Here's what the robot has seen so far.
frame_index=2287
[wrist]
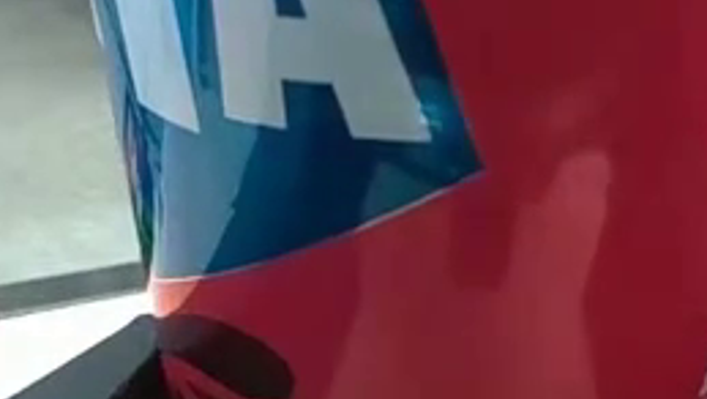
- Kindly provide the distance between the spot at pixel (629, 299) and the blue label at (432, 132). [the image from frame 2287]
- 0.8 inches
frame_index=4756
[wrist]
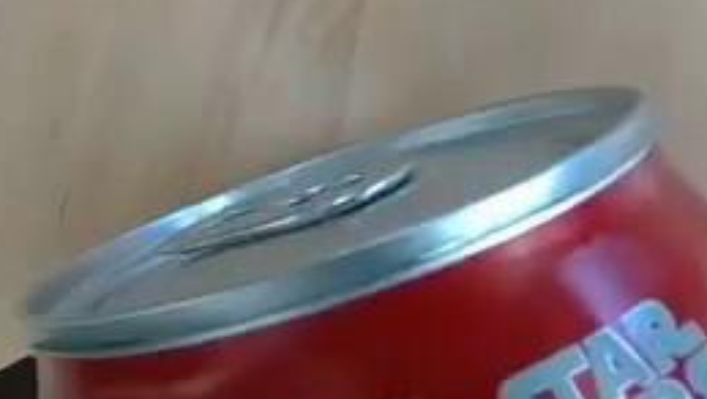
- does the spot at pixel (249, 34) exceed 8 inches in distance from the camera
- no
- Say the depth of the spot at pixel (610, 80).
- 4.0 inches
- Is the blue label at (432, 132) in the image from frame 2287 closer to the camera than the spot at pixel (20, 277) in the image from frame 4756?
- yes
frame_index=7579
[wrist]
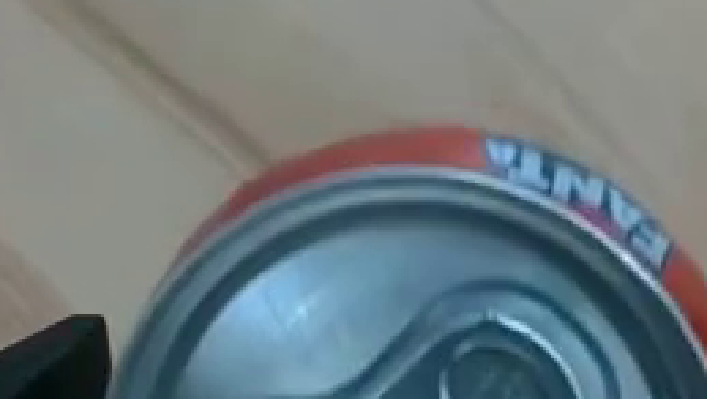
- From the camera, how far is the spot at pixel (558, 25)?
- 7.7 inches
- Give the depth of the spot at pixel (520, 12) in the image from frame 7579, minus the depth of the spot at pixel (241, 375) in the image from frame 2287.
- 4.7 inches
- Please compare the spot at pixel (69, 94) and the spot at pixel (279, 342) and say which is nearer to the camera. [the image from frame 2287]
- the spot at pixel (279, 342)
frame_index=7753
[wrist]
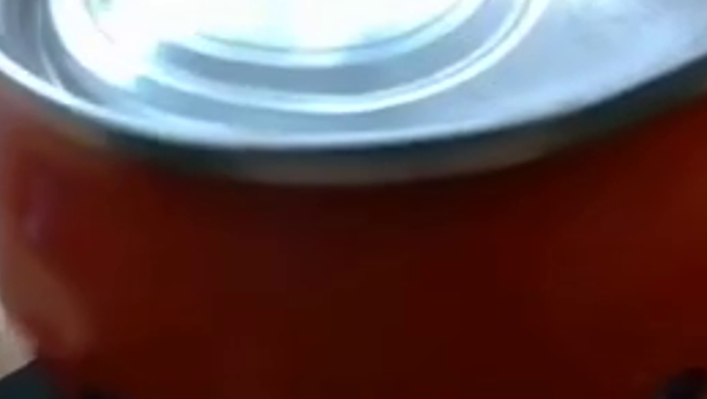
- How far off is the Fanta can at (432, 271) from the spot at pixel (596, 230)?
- 0.5 inches
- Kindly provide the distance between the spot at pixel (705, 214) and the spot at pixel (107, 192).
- 1.8 inches
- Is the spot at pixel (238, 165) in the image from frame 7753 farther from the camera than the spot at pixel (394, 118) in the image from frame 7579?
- no
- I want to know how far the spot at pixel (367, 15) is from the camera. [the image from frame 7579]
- 7.9 inches
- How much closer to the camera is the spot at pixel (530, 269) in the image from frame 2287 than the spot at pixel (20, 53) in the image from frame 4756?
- 1.9 inches
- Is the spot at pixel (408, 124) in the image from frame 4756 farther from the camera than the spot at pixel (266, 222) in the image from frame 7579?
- yes
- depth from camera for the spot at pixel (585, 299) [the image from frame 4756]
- 2.4 inches
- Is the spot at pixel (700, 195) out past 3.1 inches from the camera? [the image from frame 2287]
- no
